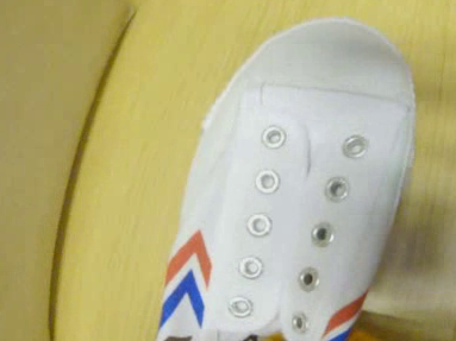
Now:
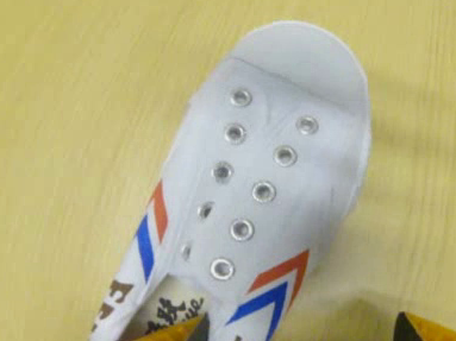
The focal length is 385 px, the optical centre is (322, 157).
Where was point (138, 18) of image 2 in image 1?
[405, 63]
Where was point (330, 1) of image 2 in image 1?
out of view
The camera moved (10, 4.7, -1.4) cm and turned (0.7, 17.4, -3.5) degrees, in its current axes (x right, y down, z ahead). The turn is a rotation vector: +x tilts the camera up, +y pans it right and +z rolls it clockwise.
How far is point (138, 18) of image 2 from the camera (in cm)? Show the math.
Match in image 1: (405, 63)
Lens distortion: too large to triangulate
Estimated depth ≈ 20.1 cm
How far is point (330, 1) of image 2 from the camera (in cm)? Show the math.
Match in image 1: out of view, so can't triangulate
Estimated depth ≈ 22.3 cm
